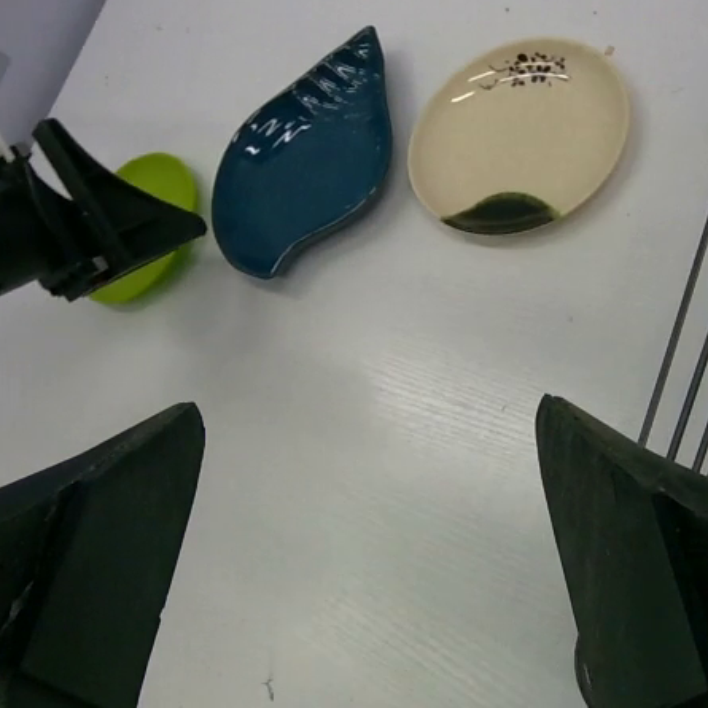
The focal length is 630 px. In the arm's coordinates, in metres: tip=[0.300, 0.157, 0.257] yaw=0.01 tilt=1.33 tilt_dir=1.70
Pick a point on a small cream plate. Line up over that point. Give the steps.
Small cream plate: pixel (521, 136)
Where the gripper would land: (576, 523)
Error right in the picture ≈ -0.001 m
Error up in the picture ≈ 0.255 m
Picture right, in the arm's axes = (cos(yaw), sin(yaw)) = (cos(0.01), sin(0.01)) = (1.000, 0.010)
Picture up, in the arm's axes = (-sin(yaw), cos(yaw)) = (-0.010, 1.000)
Move = error right · picture right + error up · picture up = -0.001 · (1.000, 0.010) + 0.255 · (-0.010, 1.000) = (-0.004, 0.255) m
Target = tip + move = (0.300, 0.157) + (-0.004, 0.255) = (0.296, 0.412) m
Distance to move = √((-0.004)² + 0.255²) = 0.255 m
Lined up to begin with (within 0.02 m)? 0.255 ≥ 0.02, so no
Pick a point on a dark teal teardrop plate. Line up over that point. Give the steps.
Dark teal teardrop plate: pixel (309, 159)
Where the gripper would land: (576, 523)
Error right in the picture ≈ -0.164 m
Error up in the picture ≈ 0.284 m
Picture right, in the arm's axes = (cos(yaw), sin(yaw)) = (cos(0.01), sin(0.01)) = (1.000, 0.010)
Picture up, in the arm's axes = (-sin(yaw), cos(yaw)) = (-0.010, 1.000)
Move = error right · picture right + error up · picture up = -0.164 · (1.000, 0.010) + 0.284 · (-0.010, 1.000) = (-0.167, 0.282) m
Target = tip + move = (0.300, 0.157) + (-0.167, 0.282) = (0.133, 0.439) m
Distance to move = √((-0.167)² + 0.282²) = 0.328 m
Lined up to begin with (within 0.02 m)? 0.328 ≥ 0.02, so no
